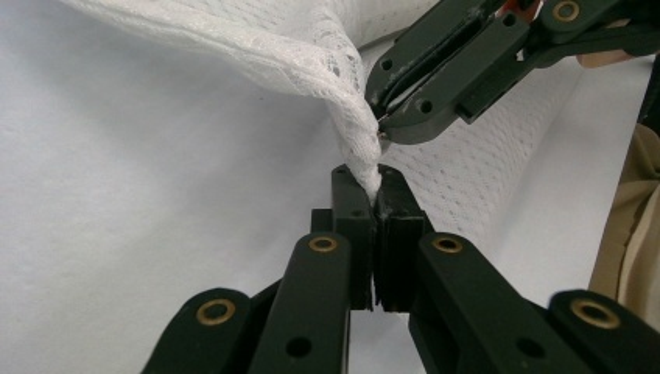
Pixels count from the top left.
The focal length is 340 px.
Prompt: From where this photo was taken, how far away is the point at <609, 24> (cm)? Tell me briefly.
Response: The point at <609, 24> appears at a camera distance of 8.4 centimeters.

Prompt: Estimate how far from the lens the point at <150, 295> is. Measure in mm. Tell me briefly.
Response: The range from the camera to the point at <150, 295> is 108 millimeters.

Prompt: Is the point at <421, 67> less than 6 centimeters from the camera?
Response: no

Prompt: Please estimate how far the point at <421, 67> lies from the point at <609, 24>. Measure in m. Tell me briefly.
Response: The estimated distance from the point at <609, 24> to the point at <421, 67> is 0.047 meters.

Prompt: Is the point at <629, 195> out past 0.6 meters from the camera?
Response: no

